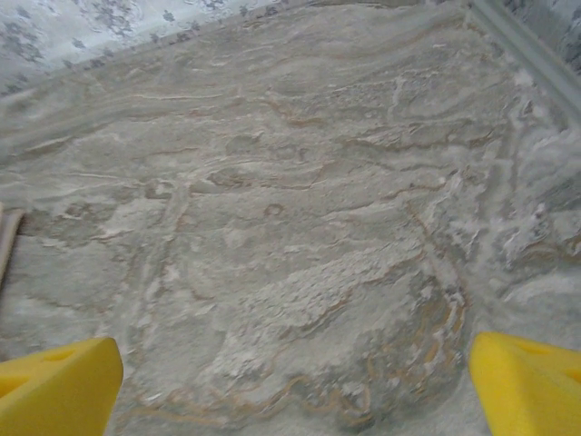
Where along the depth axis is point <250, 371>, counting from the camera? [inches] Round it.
8 in.

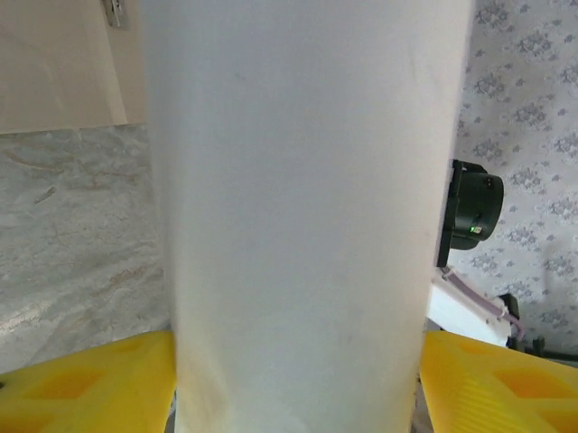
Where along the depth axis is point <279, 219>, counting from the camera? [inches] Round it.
3 in.

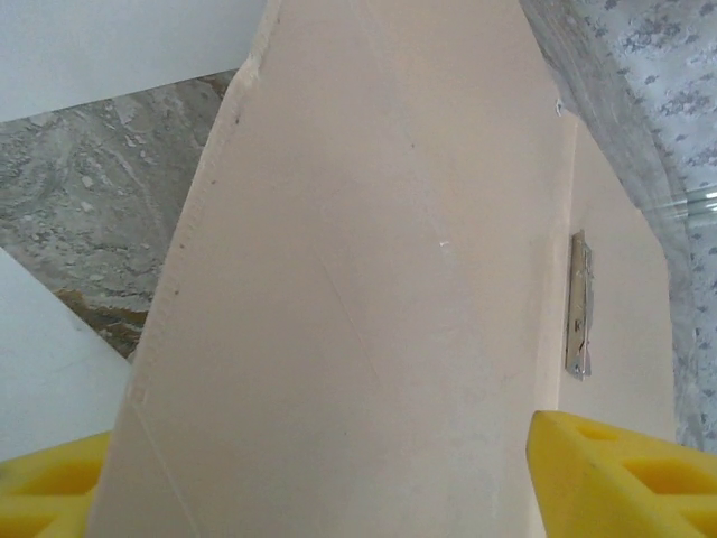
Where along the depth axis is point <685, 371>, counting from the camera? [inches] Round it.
19 in.

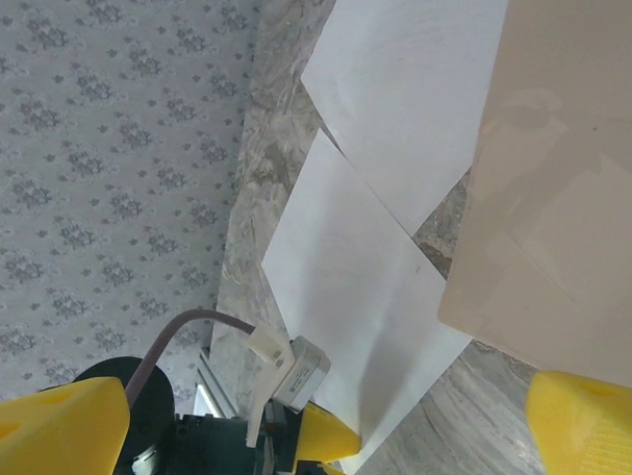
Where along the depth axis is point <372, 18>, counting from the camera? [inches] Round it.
16 in.

